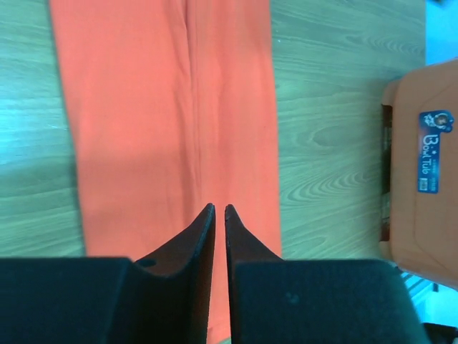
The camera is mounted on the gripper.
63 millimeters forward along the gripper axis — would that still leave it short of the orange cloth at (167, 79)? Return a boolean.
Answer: true
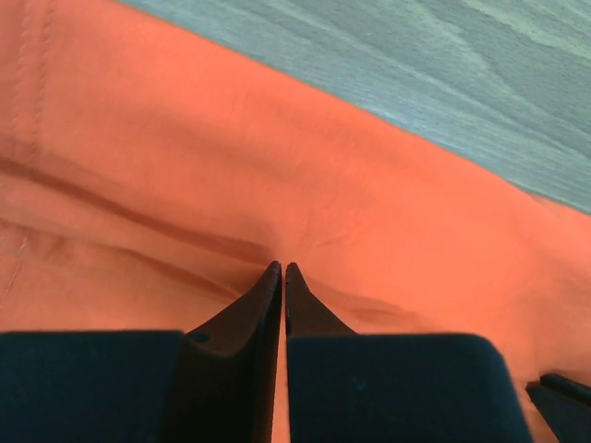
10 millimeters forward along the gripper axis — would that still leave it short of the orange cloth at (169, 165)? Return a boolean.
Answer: true
